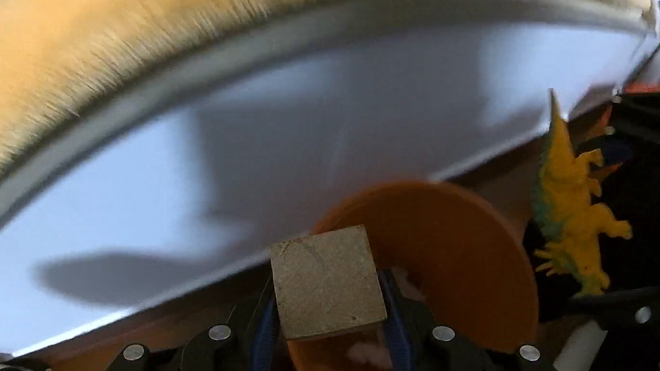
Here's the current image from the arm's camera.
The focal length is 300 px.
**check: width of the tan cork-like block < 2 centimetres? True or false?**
False.

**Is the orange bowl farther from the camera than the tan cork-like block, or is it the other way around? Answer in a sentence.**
The orange bowl is deeper.

